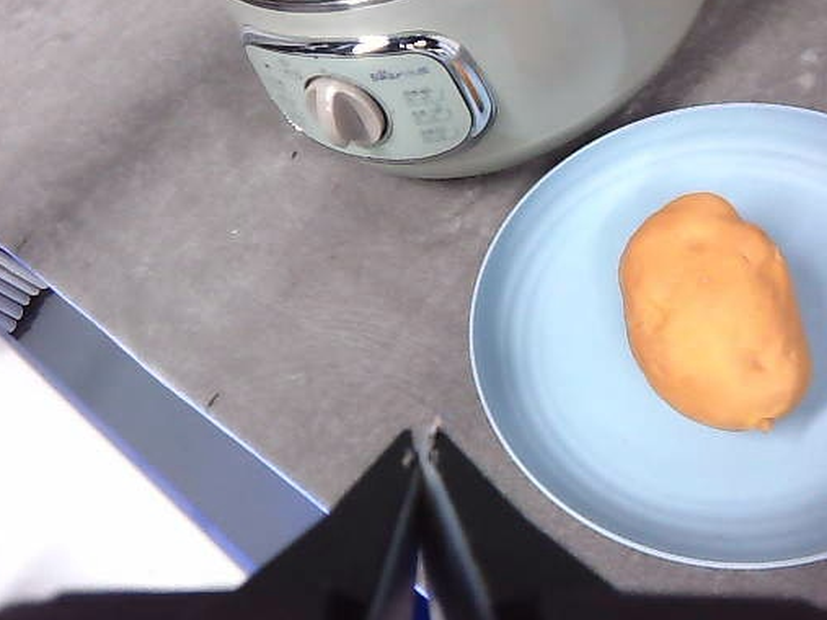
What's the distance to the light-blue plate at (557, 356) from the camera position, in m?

~0.332 metres.

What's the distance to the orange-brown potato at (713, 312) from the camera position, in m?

~0.258 metres.

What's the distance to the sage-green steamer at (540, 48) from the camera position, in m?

~0.305 metres.

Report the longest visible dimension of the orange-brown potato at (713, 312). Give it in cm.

~9.2 centimetres.

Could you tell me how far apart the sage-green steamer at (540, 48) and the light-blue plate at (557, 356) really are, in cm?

~13.3 centimetres.

